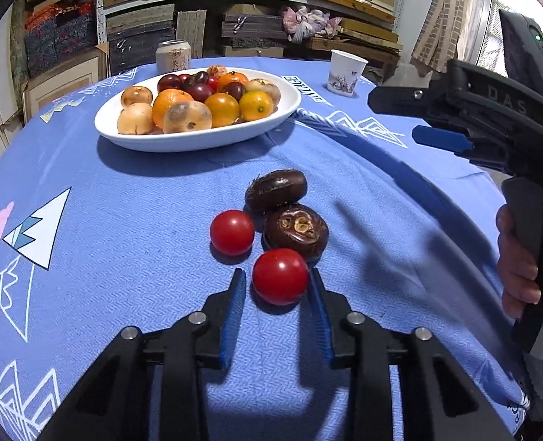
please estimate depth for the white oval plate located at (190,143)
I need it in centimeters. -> Approximately 16.8 centimeters
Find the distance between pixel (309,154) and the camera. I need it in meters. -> Approximately 0.220 meters
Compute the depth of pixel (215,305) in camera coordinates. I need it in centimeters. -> Approximately 8.7 centimeters
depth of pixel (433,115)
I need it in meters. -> Approximately 0.086 meters
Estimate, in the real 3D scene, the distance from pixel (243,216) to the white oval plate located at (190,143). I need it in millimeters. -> Approximately 84 millimeters
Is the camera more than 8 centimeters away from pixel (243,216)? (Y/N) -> Y
